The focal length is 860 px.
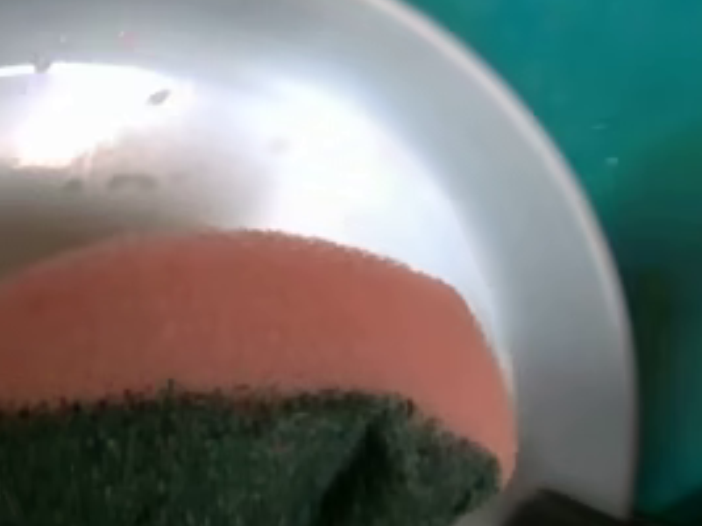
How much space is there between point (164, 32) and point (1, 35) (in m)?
0.02

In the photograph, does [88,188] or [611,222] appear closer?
[88,188]

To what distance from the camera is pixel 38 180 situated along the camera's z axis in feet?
0.39

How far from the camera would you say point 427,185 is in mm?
152

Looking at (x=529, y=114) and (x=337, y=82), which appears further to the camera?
(x=529, y=114)

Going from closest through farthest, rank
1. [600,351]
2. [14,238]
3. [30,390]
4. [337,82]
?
1. [30,390]
2. [14,238]
3. [337,82]
4. [600,351]

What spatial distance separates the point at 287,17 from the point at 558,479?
0.363 feet

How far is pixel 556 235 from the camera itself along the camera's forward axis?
172 mm

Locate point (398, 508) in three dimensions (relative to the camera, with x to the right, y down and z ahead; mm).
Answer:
(4, 20, 70)

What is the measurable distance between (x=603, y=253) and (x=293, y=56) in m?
0.08

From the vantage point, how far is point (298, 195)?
5.49 inches

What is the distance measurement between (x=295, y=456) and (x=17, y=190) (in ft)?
0.24

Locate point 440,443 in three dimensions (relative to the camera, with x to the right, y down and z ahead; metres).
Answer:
(0.007, 0.014, 0.069)

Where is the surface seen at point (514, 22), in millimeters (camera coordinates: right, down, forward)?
(27, -41, 158)

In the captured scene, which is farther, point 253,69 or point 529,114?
point 529,114

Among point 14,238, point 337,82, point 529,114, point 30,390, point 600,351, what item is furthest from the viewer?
point 600,351

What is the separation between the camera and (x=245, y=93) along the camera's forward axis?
0.13 meters

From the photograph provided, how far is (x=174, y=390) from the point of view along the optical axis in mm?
61

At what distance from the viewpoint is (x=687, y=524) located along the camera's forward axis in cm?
21.3

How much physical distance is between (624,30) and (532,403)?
0.07m

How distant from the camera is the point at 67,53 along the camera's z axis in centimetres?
11.7

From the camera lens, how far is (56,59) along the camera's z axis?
11.6 centimetres
